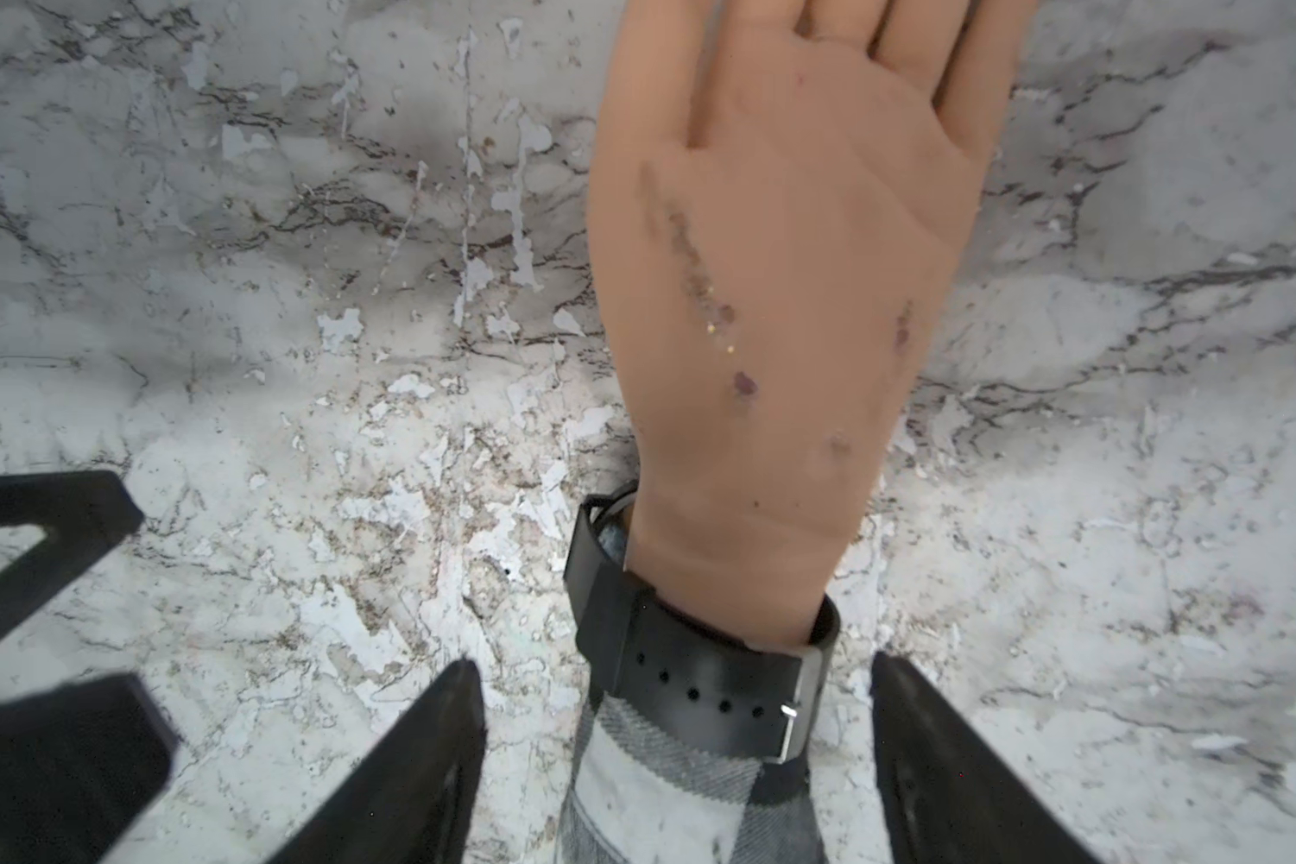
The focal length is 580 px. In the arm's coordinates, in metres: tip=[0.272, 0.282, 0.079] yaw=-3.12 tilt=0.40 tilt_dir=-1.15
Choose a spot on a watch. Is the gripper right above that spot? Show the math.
Watch: pixel (730, 692)
Where the gripper would land: (679, 638)
Gap right in the picture ≈ 0.010 m
Gap up in the picture ≈ -0.009 m
Picture right, in the arm's axes = (cos(yaw), sin(yaw)) = (cos(-3.12), sin(-3.12)) = (-1.000, -0.022)
Picture up, in the arm's axes = (-sin(yaw), cos(yaw)) = (0.022, -1.000)
Move = gap right * picture right + gap up * picture up = 0.010 * (-1.000, -0.022) + (-0.009) * (0.022, -1.000) = (-0.010, 0.009) m
Target = tip + move = (0.272, 0.282) + (-0.010, 0.009) = (0.262, 0.291) m
Length of the move = sqrt((-0.010)^2 + 0.009^2) = 0.013 m
Lined up (within 0.02 m)? 0.013 < 0.02, so yes
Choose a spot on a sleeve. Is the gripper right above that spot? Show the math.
Sleeve: pixel (672, 815)
Where the gripper would land: (679, 638)
Gap right in the picture ≈ -0.001 m
Gap up in the picture ≈ -0.035 m
Picture right, in the arm's axes = (cos(yaw), sin(yaw)) = (cos(-3.12), sin(-3.12)) = (-1.000, -0.022)
Picture up, in the arm's axes = (-sin(yaw), cos(yaw)) = (0.022, -1.000)
Move = gap right * picture right + gap up * picture up = -0.001 * (-1.000, -0.022) + (-0.035) * (0.022, -1.000) = (0.000, 0.035) m
Target = tip + move = (0.272, 0.282) + (0.000, 0.035) = (0.272, 0.317) m
Length of the move = sqrt(0.000^2 + 0.035^2) = 0.035 m
Lined up (within 0.02 m)? 0.035 >= 0.02, so no
